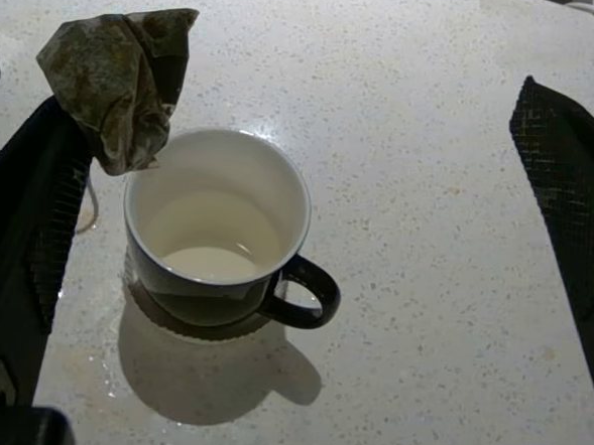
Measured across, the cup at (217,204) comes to 9.1 cm.
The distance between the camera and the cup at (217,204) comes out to 36.9 cm.
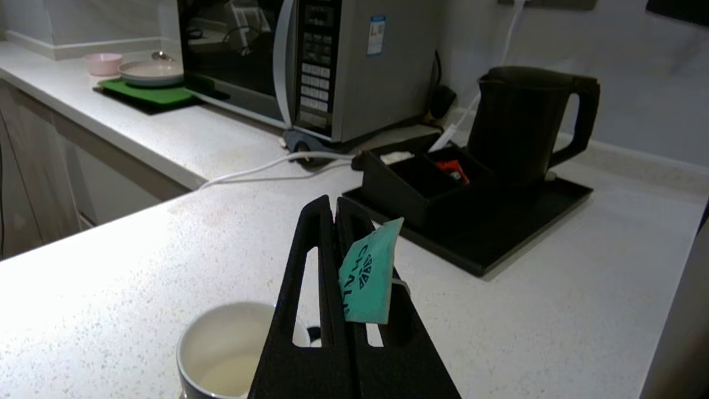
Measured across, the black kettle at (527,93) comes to 18.8 cm.
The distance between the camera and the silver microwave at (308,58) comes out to 76.5 cm.
